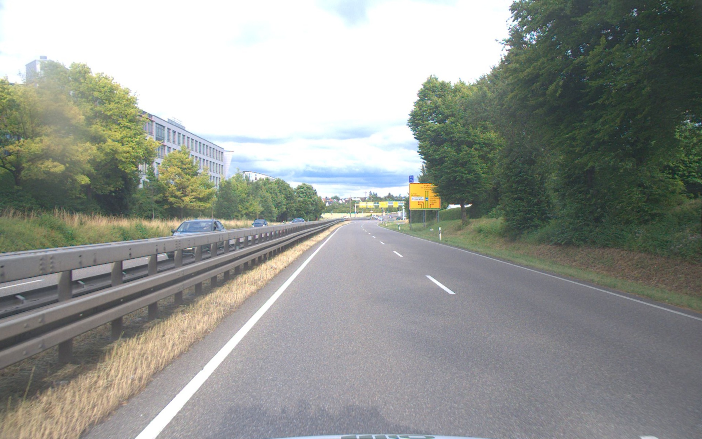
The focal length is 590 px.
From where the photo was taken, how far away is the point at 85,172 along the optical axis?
161 feet

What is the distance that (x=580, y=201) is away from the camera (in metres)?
27.4

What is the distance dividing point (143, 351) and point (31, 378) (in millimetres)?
1105

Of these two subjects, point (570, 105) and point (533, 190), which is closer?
point (570, 105)

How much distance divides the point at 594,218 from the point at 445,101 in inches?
1125

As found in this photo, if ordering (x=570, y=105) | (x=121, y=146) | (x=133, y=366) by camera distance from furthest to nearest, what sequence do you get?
(x=121, y=146)
(x=570, y=105)
(x=133, y=366)

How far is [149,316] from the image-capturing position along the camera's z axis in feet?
29.4

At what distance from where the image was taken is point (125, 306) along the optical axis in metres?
6.44

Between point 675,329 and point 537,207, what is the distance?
1021 inches

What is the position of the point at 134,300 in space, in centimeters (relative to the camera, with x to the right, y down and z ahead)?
(-256, 93, 678)

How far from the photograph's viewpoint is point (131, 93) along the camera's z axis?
50.4 m

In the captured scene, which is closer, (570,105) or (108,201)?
(570,105)

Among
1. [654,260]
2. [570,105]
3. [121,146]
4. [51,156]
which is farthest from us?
[121,146]

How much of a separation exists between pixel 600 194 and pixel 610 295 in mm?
14856

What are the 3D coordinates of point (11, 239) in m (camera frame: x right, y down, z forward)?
(-16.09, 1.06, 27.52)

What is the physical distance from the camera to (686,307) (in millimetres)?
10686

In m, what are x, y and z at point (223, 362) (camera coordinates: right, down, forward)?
(-1.40, 1.47, 6.23)

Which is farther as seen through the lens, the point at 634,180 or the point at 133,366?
the point at 634,180

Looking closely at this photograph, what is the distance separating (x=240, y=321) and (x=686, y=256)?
50.7 ft

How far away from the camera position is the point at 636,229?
22.1 meters

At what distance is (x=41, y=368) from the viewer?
585cm

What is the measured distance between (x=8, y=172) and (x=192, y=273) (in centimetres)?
3961

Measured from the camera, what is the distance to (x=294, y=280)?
14.4 metres
